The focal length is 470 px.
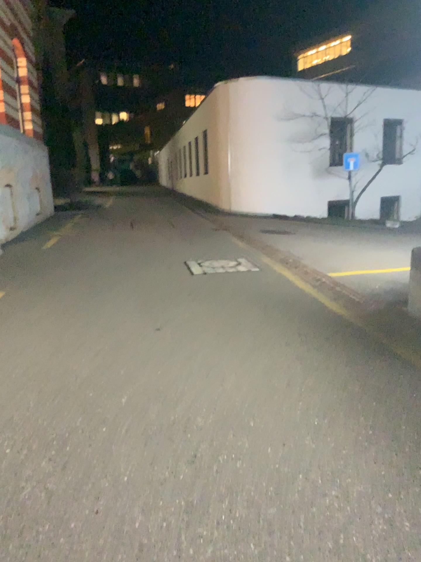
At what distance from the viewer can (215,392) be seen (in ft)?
10.7

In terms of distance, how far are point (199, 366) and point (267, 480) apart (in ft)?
4.71

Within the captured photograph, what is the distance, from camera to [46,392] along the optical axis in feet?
10.8

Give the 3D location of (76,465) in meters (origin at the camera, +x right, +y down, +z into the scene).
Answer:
(-0.70, 1.00, 2.47)

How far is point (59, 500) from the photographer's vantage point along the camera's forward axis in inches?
86.9

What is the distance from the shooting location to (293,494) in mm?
2250

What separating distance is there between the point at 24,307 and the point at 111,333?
1256 millimetres

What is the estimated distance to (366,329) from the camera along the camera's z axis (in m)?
4.45

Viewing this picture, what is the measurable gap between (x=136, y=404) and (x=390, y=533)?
1701mm

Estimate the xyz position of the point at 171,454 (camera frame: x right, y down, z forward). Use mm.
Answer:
(-210, 979, 2566)

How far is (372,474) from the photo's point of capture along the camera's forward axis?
2.40 metres

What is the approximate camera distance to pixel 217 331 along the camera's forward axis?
4430mm

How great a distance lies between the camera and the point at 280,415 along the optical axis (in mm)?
2971

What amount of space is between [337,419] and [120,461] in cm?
134

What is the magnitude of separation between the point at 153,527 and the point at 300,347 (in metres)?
2.33

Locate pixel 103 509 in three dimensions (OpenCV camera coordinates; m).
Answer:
(-0.49, 1.07, 2.14)

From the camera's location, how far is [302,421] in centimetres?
289
